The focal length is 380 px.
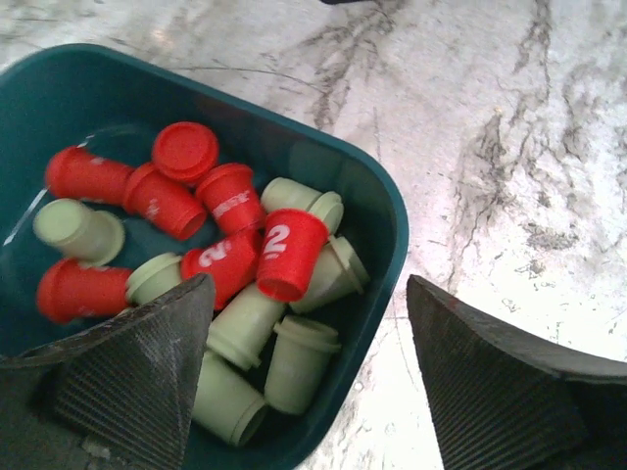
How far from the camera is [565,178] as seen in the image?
0.251 m

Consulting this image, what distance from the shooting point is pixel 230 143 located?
237mm

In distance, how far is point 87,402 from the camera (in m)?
0.068

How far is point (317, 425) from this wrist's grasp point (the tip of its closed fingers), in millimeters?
58

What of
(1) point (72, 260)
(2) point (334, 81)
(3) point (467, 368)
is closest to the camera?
(3) point (467, 368)

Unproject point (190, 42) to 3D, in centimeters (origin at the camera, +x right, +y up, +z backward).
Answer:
(-9.7, 15.4, -30.2)

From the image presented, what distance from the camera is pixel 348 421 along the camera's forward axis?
0.208 metres

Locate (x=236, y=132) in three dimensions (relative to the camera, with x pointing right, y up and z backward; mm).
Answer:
(-45, 61, -223)

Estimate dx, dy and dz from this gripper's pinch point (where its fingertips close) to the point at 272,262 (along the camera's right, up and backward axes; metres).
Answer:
(-0.013, 0.005, -0.032)

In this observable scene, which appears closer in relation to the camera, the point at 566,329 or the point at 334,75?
the point at 566,329

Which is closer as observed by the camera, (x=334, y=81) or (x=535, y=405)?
(x=535, y=405)

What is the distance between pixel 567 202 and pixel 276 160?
0.188 metres

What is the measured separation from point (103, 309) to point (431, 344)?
177 mm

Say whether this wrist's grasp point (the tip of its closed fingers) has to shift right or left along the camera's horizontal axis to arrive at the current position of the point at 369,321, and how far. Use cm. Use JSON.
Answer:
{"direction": "right", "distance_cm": 3.0}

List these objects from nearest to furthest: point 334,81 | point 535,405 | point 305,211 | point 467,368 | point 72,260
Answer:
point 535,405 → point 467,368 → point 305,211 → point 72,260 → point 334,81

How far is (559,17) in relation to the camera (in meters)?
0.296

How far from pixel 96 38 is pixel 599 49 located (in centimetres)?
39.0

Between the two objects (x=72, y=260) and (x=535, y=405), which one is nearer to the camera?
(x=535, y=405)

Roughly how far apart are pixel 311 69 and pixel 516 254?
0.638 ft

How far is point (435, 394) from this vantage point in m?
0.117

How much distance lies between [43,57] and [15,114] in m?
0.038

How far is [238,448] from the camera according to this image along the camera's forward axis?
0.575 ft

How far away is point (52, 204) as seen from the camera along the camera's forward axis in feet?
0.680

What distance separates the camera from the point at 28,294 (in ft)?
0.764

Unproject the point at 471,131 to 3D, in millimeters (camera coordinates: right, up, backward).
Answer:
(110, 73, -265)

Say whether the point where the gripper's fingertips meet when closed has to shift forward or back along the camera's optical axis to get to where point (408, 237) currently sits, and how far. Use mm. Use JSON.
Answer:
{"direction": "forward", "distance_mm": 24}

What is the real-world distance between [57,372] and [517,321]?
0.753 ft
